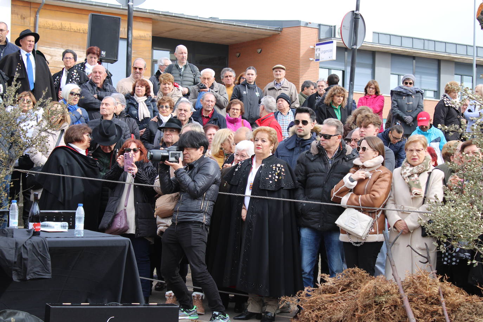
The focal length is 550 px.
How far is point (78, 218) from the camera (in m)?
4.938
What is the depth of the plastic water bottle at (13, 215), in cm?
496.1
